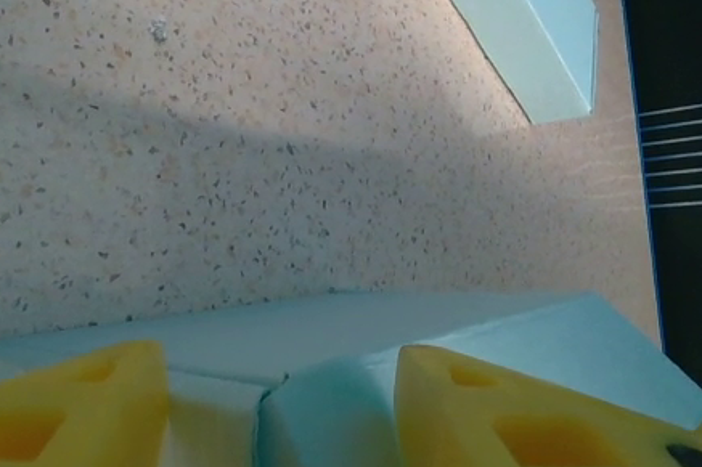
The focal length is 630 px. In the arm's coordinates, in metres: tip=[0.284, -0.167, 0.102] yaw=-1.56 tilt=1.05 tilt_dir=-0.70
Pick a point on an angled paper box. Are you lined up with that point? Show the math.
Angled paper box: at (280, 440)
Spot straight below the gripper: (279, 376)
Offset right in the picture ≈ -0.008 m
Offset up in the picture ≈ -0.007 m
Picture right, in the arm's axes = (cos(yaw), sin(yaw)) = (cos(-1.56), sin(-1.56)) = (0.011, -1.000)
Picture up, in the arm's axes = (-sin(yaw), cos(yaw)) = (1.000, 0.011)
Move = offset right * picture right + offset up * picture up = -0.008 * (0.011, -1.000) + (-0.007) * (1.000, 0.011) = (-0.007, 0.008) m
New position = tip + move = (0.284, -0.167) + (-0.007, 0.008) = (0.277, -0.159) m
Distance to move = sqrt((-0.007)^2 + 0.008^2) = 0.011 m
Lined up (within 0.02 m)? 0.011 < 0.02, so yes
